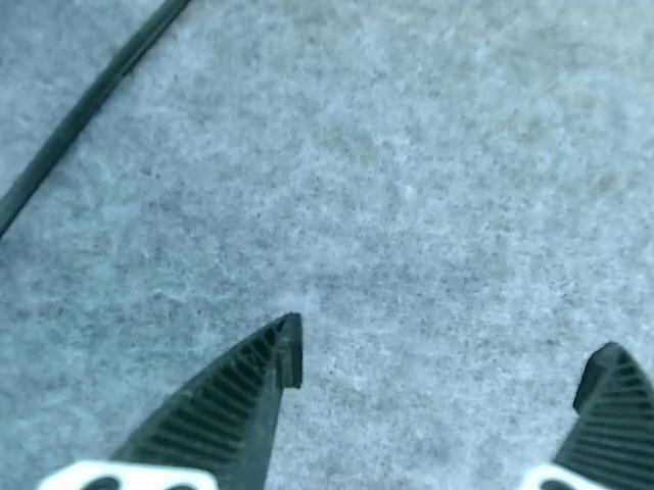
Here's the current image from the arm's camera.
Is it more than 0.3 meters from the camera to the surface at <16, 158>? Reply YES or NO.
NO

I want to know how far the surface at <602, 144> is from the camera. Give it in meters.
0.151

depth of the surface at <384, 419>
Give it in meters.
0.137

